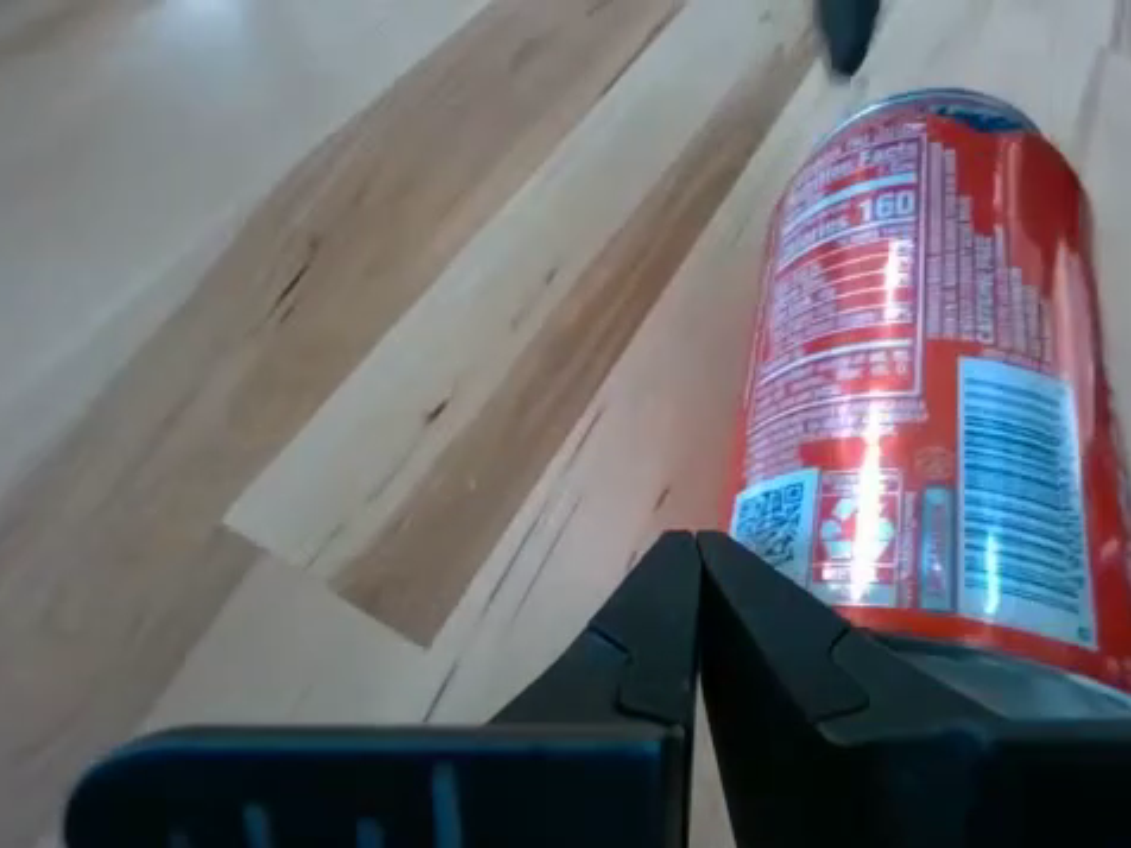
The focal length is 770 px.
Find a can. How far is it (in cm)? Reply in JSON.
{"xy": [932, 488], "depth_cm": 10.3}
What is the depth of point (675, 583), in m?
0.087
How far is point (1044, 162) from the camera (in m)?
0.137
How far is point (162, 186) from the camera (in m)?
0.165
